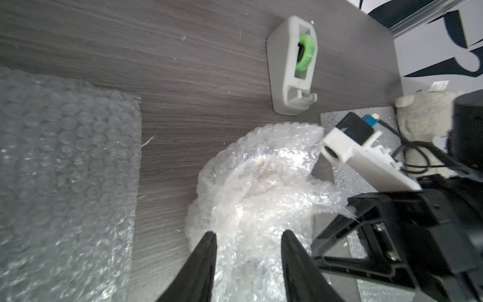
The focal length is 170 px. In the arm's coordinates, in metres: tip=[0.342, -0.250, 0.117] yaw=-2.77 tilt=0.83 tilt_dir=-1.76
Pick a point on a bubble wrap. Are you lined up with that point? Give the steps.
Bubble wrap: pixel (71, 126)
Spot straight below the gripper: (199, 215)
Error right in the image ~ -0.107 m
Error up in the image ~ 0.072 m
Image right, in the arm's axes = (cos(yaw), sin(yaw)) = (cos(-2.77), sin(-2.77)) = (-0.932, -0.363)
Image up, in the arm's axes = (-sin(yaw), cos(yaw)) = (0.363, -0.932)
Move = error right * image right + error up * image up = -0.107 * (-0.932, -0.363) + 0.072 * (0.363, -0.932) = (0.126, -0.028) m
Target = tip + move = (0.342, -0.250) + (0.126, -0.028) = (0.468, -0.278) m
Distance to move = sqrt(0.126**2 + (-0.028)**2) = 0.129 m
Lined up (within 0.02 m)? 0.129 >= 0.02, so no
